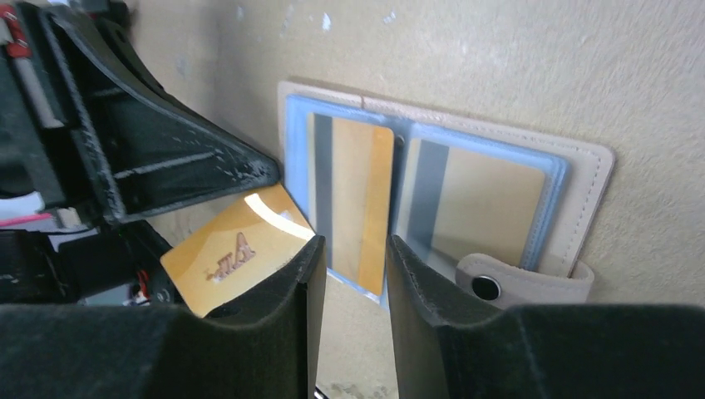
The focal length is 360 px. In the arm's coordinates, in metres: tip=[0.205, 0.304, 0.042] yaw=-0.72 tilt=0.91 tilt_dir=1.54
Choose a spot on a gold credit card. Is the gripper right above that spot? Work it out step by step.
Gold credit card: pixel (351, 145)
Going straight down, the gripper lands at: (398, 225)
Offset right in the image ≈ -0.025 m
Offset up in the image ≈ 0.036 m
Image right, in the arm's axes = (cos(yaw), sin(yaw)) = (cos(-0.72), sin(-0.72)) = (0.752, -0.659)
Image up, in the arm's axes = (-sin(yaw), cos(yaw)) = (0.659, 0.752)
Move = offset right × image right + offset up × image up = -0.025 × (0.752, -0.659) + 0.036 × (0.659, 0.752) = (0.005, 0.044) m
Goal = tip + move = (0.205, 0.304) + (0.005, 0.044) = (0.210, 0.348) m
Length of the move = √(0.005² + 0.044²) = 0.044 m
Lined up (within 0.02 m)? 0.044 ≥ 0.02, so no
